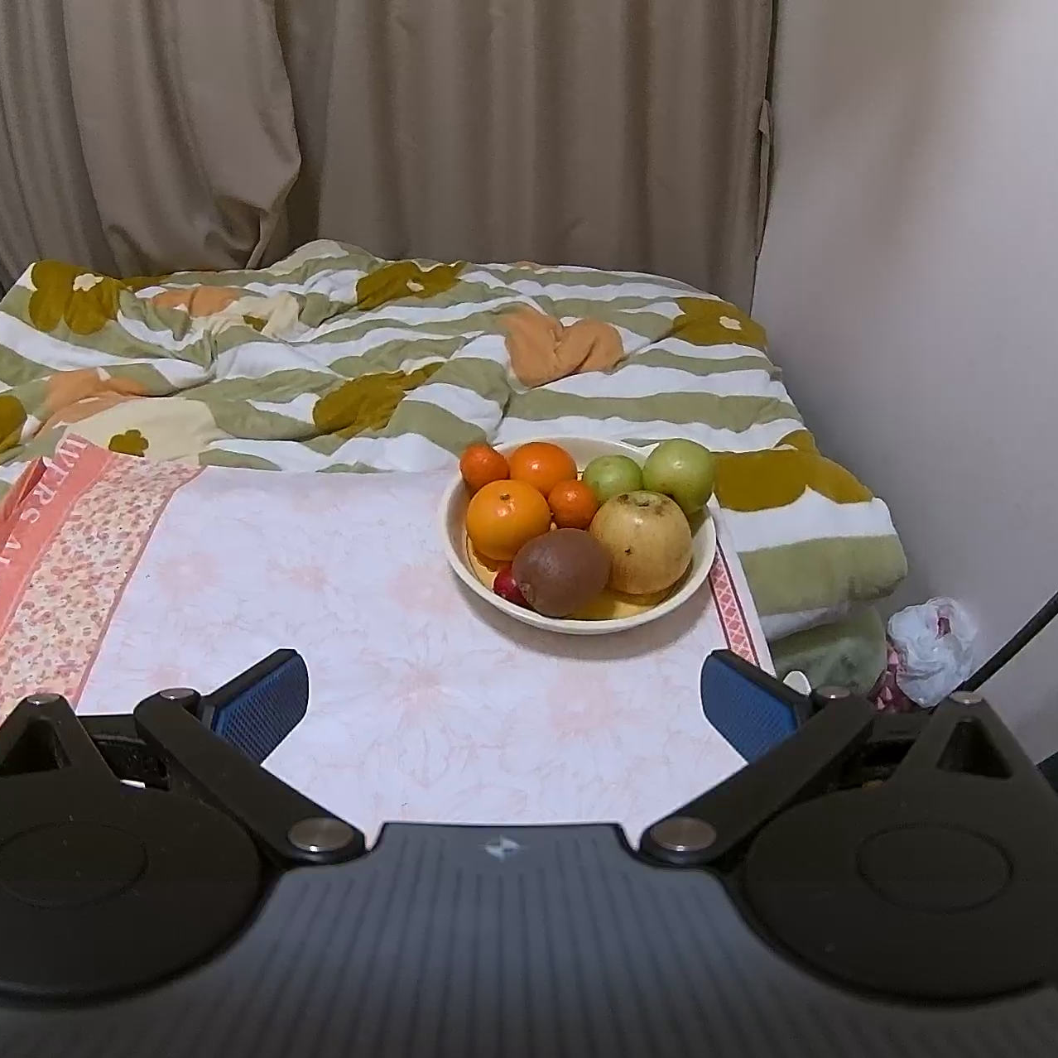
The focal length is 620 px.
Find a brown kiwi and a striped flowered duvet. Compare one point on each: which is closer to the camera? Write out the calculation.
Brown kiwi: pixel (562, 572), depth ≈ 37.4 cm
Striped flowered duvet: pixel (326, 357), depth ≈ 104.6 cm
Compare the depths: 37.4 < 104.6
Closer to the camera: brown kiwi
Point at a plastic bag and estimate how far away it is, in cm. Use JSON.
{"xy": [935, 642], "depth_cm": 68.6}
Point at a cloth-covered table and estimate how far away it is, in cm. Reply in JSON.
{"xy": [343, 613], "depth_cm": 41.7}
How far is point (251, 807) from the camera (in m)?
0.062
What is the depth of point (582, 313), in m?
1.188
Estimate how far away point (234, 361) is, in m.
1.009
